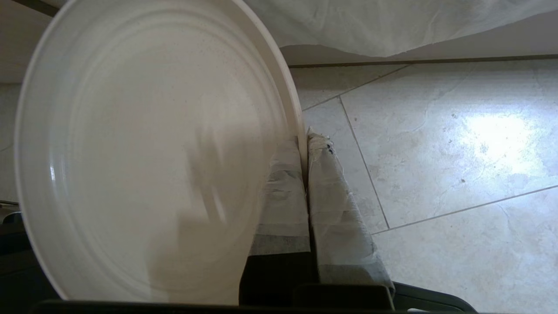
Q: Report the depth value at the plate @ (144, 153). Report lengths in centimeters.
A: Approx. 18.6 cm.
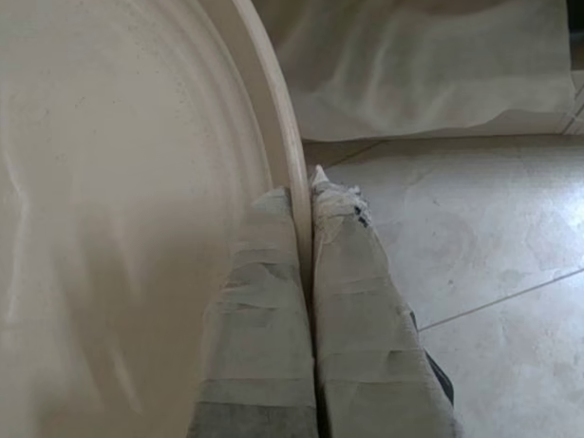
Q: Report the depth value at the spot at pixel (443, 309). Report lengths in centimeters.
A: Approx. 105.0 cm.
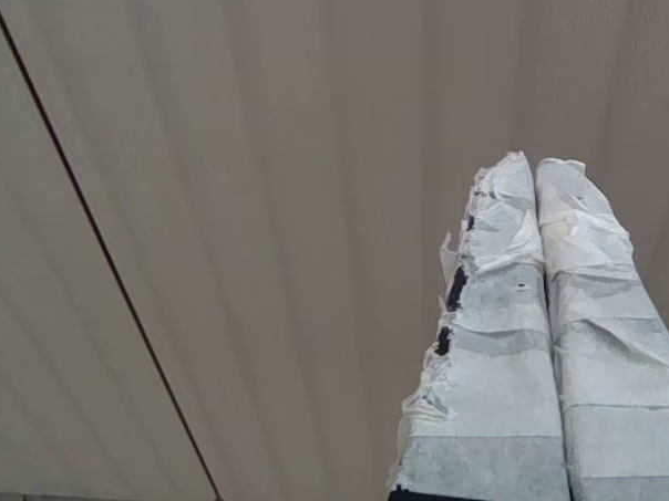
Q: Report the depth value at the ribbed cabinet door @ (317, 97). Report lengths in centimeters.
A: Approx. 36.2 cm.
